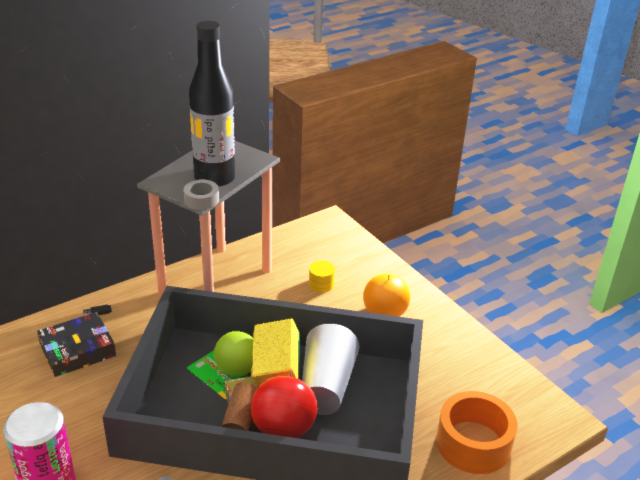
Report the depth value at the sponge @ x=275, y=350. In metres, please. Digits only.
1.132
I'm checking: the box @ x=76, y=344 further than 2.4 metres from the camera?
No
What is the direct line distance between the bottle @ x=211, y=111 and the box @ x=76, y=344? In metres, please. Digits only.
0.386
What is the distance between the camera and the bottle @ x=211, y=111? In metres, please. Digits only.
1.137
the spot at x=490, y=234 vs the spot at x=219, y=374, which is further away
spot at x=490, y=234
